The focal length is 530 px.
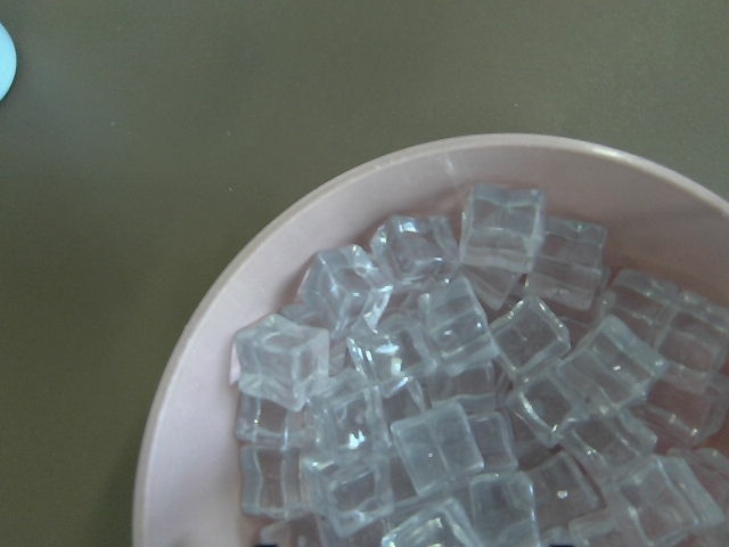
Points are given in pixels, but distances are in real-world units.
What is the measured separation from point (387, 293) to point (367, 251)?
0.054ft

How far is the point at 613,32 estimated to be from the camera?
264 millimetres

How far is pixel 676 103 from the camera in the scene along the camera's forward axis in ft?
0.847

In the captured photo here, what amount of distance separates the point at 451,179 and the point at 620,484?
11.1cm

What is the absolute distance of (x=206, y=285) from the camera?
0.794 ft

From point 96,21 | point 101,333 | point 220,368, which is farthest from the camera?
point 96,21

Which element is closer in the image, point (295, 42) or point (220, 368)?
point (220, 368)

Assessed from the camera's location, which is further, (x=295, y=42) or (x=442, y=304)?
(x=295, y=42)

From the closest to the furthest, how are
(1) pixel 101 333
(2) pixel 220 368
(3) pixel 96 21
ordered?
(2) pixel 220 368
(1) pixel 101 333
(3) pixel 96 21

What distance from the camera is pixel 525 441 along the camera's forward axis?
0.589ft

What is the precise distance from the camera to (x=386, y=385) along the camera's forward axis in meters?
0.180

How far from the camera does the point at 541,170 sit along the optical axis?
0.172m

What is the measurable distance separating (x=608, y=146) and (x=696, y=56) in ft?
0.222

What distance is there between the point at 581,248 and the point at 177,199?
17.8cm

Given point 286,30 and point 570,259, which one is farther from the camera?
point 286,30

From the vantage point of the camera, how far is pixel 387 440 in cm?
17.6

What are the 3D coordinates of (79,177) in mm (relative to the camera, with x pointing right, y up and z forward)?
(-136, 45, 249)

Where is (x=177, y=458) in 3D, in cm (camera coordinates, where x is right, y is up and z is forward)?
(-5.6, -5.5, 15.5)

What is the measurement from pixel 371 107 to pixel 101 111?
0.130 m

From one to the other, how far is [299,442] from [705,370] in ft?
0.443

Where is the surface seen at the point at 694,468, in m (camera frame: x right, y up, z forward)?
(0.104, -0.063, 0.166)

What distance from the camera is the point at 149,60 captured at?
25.8 cm

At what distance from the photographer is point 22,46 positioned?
25.8cm
